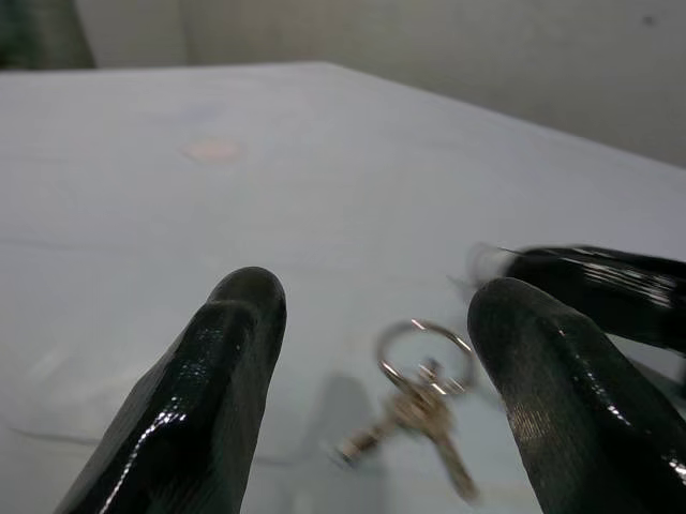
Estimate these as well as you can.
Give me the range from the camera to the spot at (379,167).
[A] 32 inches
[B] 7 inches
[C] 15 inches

[C] 15 inches

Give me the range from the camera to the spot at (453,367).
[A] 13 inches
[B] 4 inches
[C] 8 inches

[C] 8 inches

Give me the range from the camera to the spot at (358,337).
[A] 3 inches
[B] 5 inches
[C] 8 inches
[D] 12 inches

[C] 8 inches

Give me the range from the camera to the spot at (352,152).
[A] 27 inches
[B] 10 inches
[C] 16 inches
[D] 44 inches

[C] 16 inches

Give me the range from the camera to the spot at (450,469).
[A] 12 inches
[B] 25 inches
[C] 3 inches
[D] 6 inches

[D] 6 inches

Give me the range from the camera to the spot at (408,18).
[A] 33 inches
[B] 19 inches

[A] 33 inches

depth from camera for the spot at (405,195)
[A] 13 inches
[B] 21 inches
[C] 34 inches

[A] 13 inches

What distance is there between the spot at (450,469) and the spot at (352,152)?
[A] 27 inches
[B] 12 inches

[B] 12 inches

